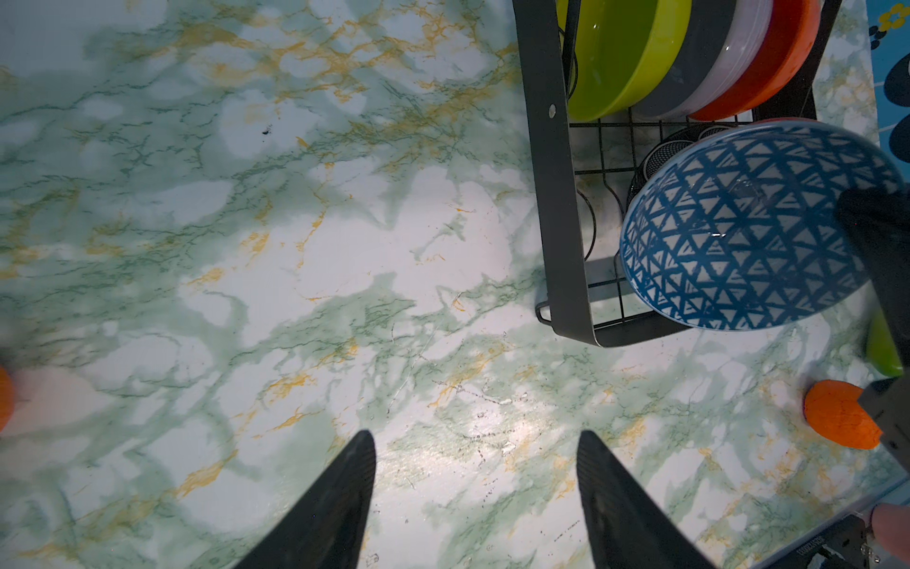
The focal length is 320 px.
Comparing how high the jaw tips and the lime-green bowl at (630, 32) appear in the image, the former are lower.
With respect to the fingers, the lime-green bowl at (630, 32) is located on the right.
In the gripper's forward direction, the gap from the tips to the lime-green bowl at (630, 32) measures 0.20 m.
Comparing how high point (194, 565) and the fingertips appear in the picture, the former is lower.
